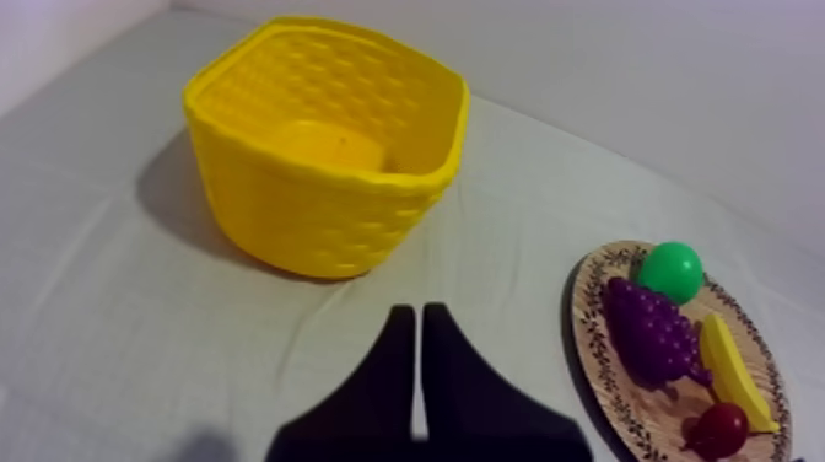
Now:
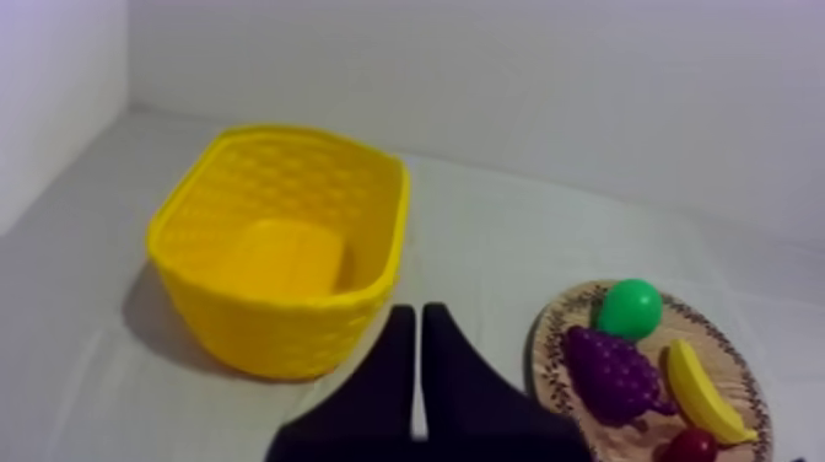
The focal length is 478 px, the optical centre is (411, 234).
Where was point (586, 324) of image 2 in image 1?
[626, 279]
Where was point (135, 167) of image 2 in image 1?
[172, 56]
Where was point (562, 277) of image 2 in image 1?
[602, 232]
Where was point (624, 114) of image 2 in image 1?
[676, 89]
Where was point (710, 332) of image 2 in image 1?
[740, 317]
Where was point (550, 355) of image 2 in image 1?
[590, 303]
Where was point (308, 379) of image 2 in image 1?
[335, 280]
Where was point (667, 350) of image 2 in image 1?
[700, 325]
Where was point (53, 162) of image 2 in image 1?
[86, 39]
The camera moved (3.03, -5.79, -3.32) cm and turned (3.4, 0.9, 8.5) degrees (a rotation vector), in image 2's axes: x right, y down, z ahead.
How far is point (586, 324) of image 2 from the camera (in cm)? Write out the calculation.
Same point in image 1: (626, 279)
Lens distortion: too large to triangulate
Depth ≈ 50.5 cm
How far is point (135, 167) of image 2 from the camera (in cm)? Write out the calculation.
Same point in image 1: (172, 56)
Lens distortion: too large to triangulate
Depth ≈ 55.8 cm
